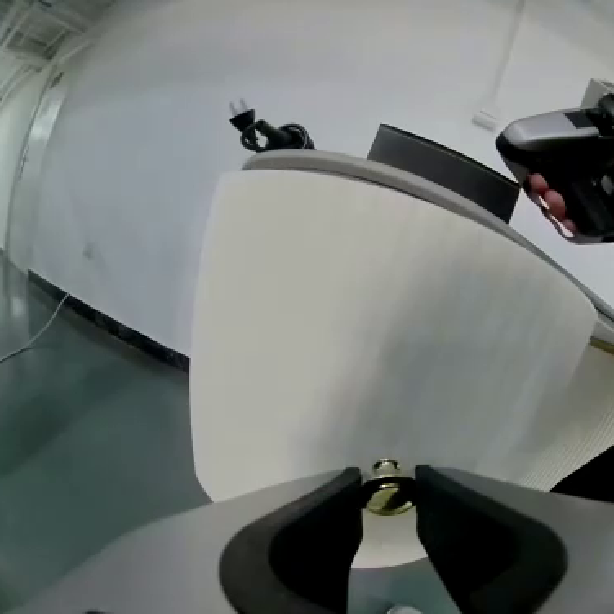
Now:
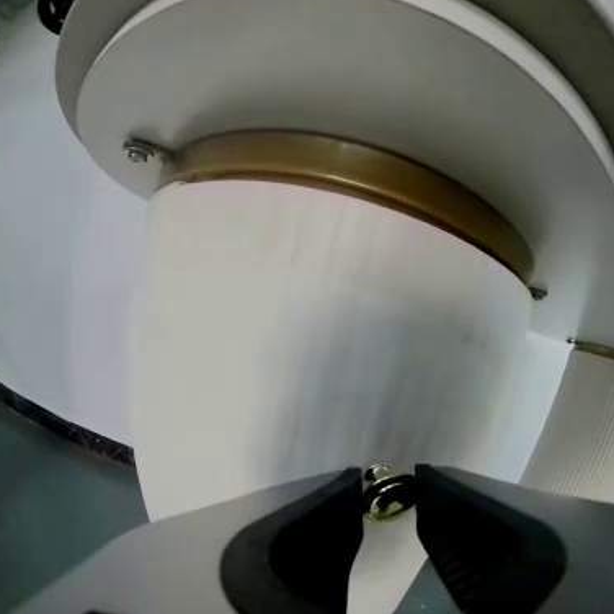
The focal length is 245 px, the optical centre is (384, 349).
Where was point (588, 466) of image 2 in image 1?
[578, 449]
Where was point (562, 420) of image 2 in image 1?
[565, 405]
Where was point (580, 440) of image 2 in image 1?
[576, 424]
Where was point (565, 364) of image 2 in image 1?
[580, 357]
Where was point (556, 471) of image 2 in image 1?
[551, 448]
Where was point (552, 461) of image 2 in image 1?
[550, 439]
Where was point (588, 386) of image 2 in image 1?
[592, 378]
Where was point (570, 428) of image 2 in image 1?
[570, 413]
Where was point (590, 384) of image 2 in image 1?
[593, 376]
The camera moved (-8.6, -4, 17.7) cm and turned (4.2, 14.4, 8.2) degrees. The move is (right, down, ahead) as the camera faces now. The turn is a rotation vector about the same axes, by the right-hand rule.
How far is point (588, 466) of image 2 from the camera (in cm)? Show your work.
In image 1: (578, 449)
Lens distortion: too large to triangulate
Depth by eye ~ 47.9 cm
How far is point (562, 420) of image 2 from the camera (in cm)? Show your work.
In image 1: (565, 405)
Lens distortion: too large to triangulate
Depth by eye ~ 56.5 cm
